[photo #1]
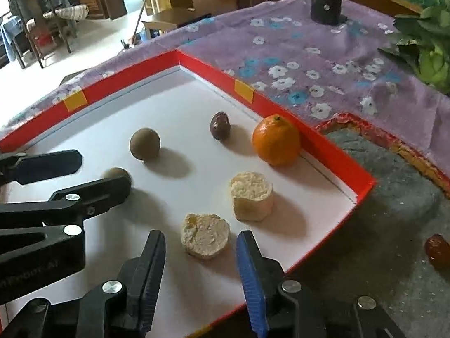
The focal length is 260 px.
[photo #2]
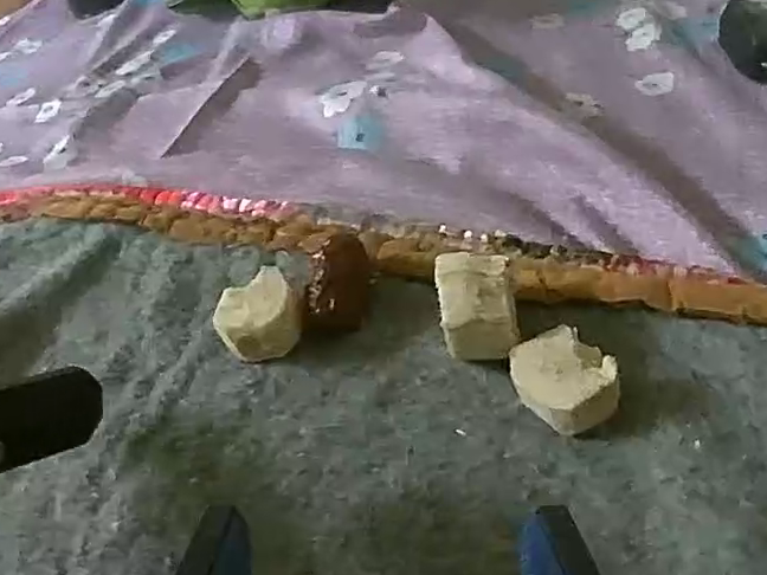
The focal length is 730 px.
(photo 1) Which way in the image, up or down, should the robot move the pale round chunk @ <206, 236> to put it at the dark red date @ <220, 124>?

up

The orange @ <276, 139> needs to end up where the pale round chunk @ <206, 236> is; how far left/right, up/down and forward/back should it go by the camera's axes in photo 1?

left: 1.9 inches; down: 2.2 inches; back: 1.0 inches

